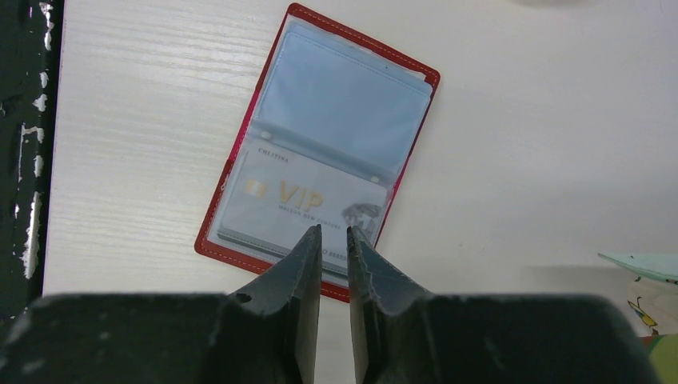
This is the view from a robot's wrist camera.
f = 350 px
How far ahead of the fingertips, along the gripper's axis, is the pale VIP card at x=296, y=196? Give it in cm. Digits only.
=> 4.5
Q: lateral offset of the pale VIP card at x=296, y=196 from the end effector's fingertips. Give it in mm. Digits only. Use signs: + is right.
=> -22
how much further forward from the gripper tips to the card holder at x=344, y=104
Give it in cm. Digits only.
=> 8.9
